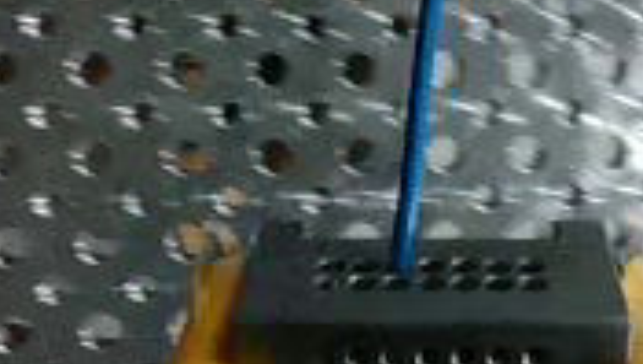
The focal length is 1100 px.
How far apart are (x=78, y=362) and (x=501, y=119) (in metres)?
0.112

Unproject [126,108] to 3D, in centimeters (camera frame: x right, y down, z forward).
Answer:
(-4.4, -1.7, 25.5)

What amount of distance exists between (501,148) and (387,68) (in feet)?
0.108

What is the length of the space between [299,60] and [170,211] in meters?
0.045

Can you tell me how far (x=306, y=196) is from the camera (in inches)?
10.15

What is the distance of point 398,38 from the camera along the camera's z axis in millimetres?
254

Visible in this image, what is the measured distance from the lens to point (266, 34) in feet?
0.832

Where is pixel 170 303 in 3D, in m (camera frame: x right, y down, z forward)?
(-0.034, 0.028, 0.260)

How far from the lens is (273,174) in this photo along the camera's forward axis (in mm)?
257

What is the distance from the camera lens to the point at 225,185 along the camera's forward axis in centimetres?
25.7

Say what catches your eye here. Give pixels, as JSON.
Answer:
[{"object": "blue cable", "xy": [431, 45]}, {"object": "dark multi-hole connector", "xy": [439, 314]}]

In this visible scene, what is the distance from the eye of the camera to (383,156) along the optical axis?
25.7cm

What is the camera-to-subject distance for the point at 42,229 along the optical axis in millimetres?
257

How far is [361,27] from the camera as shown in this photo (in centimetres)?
25.4

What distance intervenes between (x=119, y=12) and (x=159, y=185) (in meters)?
0.040
